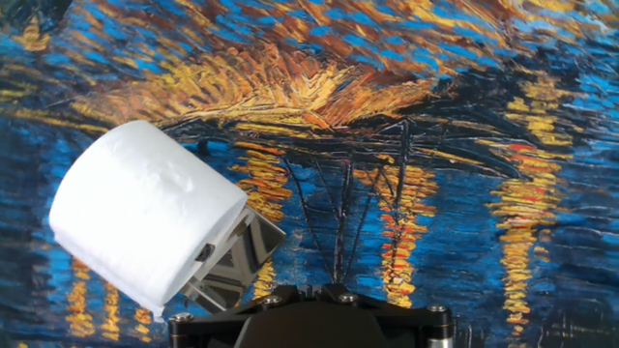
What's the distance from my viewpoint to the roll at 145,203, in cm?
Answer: approximately 32.0 cm
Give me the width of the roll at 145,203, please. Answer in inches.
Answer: approximately 4.3 in
